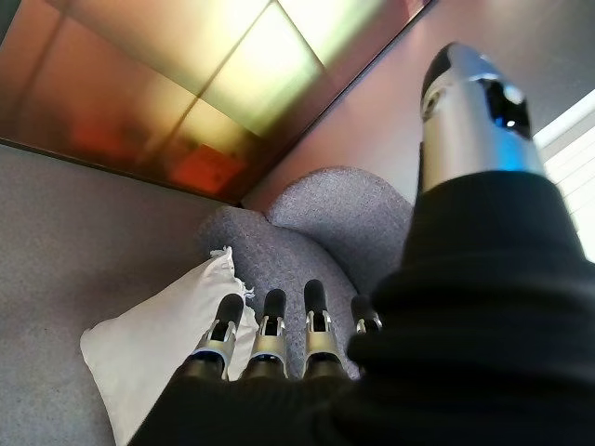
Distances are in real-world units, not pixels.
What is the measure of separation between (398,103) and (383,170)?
0.302 metres

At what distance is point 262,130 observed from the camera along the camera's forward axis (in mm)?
1337

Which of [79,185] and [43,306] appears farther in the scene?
[79,185]

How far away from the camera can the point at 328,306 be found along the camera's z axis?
2.703ft

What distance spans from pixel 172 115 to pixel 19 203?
21.21 inches

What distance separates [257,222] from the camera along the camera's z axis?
84.2 cm

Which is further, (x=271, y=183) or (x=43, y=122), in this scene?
(x=271, y=183)

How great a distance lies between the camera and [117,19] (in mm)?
763

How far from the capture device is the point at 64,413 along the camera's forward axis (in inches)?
22.41

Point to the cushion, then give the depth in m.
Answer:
[157, 339], 0.583 m

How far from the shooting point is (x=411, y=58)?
4.155 ft

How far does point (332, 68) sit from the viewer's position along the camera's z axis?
127.7 cm

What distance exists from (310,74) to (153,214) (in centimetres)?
87.6

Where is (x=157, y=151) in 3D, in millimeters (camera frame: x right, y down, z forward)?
(-545, -306, 1130)

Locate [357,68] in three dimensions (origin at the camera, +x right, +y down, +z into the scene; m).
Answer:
(0.293, -0.765, 1.358)

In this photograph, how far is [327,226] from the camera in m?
1.102

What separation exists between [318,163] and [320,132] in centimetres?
15.6
